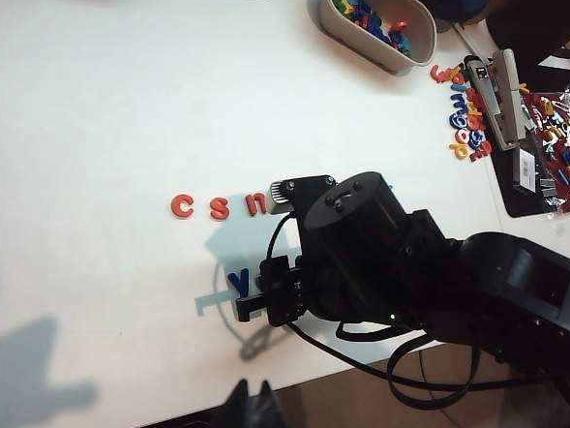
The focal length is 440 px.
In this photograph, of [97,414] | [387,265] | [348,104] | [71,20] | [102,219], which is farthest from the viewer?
[348,104]

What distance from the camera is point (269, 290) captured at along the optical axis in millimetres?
366

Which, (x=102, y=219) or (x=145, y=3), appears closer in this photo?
(x=102, y=219)

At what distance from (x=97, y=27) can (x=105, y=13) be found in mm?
21

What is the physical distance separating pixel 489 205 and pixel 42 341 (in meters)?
0.622

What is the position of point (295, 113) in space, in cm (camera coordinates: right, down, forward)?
(1.4, -12.7, 56.0)

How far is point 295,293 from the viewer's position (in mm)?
379

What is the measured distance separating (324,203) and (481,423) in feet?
5.243

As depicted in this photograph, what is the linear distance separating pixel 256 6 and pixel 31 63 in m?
0.281

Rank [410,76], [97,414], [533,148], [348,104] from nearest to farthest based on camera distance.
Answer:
1. [97,414]
2. [348,104]
3. [410,76]
4. [533,148]

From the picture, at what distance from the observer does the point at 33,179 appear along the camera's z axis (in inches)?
15.99

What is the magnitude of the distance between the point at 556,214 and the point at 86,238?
2.439ft

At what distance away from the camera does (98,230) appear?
419 mm

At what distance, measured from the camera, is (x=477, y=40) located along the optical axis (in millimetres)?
786

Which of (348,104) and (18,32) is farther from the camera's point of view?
(348,104)

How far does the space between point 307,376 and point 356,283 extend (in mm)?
230

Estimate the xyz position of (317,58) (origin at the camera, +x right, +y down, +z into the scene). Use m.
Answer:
(0.045, -0.211, 0.601)

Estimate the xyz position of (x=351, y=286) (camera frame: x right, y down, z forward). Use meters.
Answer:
(0.045, 0.049, 0.295)

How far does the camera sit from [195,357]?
0.428 meters

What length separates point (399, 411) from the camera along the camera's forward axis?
1.401 meters

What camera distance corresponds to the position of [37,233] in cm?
39.6

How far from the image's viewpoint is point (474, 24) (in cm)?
79.5
